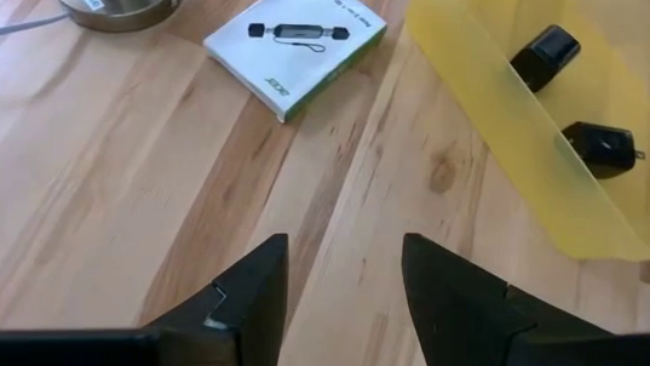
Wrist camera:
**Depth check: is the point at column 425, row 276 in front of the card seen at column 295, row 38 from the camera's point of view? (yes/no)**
yes

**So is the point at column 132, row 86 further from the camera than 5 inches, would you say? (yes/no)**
yes

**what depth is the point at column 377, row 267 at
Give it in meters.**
approximately 0.270 meters

